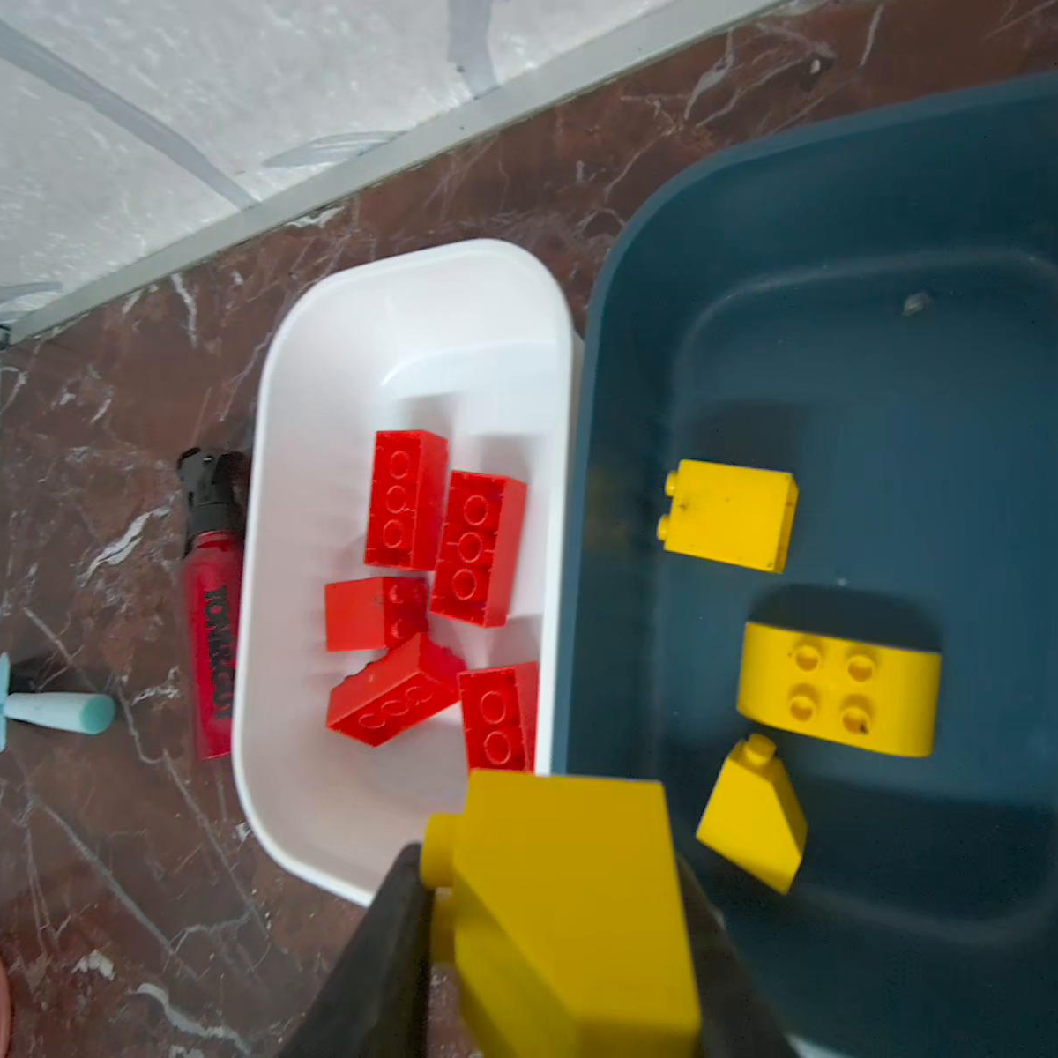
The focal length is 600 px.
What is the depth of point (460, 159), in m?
0.323
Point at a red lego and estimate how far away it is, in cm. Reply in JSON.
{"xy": [487, 501], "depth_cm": 27.1}
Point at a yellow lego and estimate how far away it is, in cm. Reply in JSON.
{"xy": [733, 504], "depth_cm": 20.9}
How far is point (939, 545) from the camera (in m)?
0.206
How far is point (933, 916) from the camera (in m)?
0.196
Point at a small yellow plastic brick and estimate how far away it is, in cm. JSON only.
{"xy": [751, 828], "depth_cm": 19.8}
